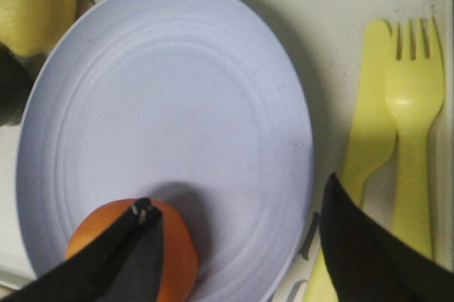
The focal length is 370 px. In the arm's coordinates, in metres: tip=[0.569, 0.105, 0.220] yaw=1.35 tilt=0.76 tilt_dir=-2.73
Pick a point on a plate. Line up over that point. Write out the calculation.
Plate: pixel (167, 98)
Where the gripper would land: (312, 217)
Error right in the picture ~ -0.095 m
Error up in the picture ~ 0.076 m
Picture right, in the arm's axes = (cos(yaw), sin(yaw)) = (cos(1.35), sin(1.35)) = (0.219, 0.976)
Picture up, in the arm's axes = (-sin(yaw), cos(yaw)) = (-0.976, 0.219)
Move = error right * picture right + error up * picture up = -0.095 * (0.219, 0.976) + 0.076 * (-0.976, 0.219) = (-0.095, -0.076) m
New position = tip + move = (0.569, 0.105) + (-0.095, -0.076) = (0.474, 0.029) m
Distance to move = sqrt((-0.095)**2 + (-0.076)**2) = 0.122 m
Already lined up (within 0.02 m)? 0.122 >= 0.02, so no
